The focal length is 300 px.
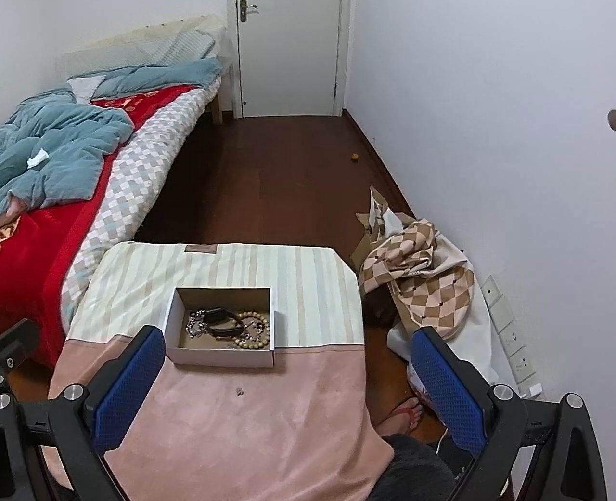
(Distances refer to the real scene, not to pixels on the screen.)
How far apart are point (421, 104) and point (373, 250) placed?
72.8cm

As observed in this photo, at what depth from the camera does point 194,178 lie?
1.63 m

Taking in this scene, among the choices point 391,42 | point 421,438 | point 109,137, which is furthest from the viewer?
point 391,42

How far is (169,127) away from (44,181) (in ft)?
2.01

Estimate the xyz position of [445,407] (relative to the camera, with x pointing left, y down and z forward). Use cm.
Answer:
(-4.7, 5.3, 8.3)

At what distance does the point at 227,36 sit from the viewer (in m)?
1.74

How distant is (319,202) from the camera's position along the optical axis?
1.54 metres

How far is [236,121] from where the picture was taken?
7.458ft

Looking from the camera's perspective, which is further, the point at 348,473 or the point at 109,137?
the point at 109,137

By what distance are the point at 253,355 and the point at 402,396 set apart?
25.41 inches

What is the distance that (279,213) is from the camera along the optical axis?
145.5 cm

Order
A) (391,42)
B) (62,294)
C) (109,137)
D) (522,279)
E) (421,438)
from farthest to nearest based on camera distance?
(391,42)
(109,137)
(421,438)
(522,279)
(62,294)

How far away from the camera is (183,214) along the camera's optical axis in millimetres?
1403

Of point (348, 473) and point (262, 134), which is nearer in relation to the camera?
point (348, 473)

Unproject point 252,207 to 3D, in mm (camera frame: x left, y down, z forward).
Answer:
(279, -216, 1476)

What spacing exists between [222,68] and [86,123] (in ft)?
4.03

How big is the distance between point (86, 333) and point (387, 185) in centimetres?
161.8

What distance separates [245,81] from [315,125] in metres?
0.69

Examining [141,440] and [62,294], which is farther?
[62,294]

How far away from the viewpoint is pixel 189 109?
50.87 inches

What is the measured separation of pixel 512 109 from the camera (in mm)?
625

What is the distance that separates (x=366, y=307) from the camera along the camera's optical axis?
106.5 cm

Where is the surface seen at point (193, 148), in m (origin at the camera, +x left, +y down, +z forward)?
(0.809, -0.728, 1.906)
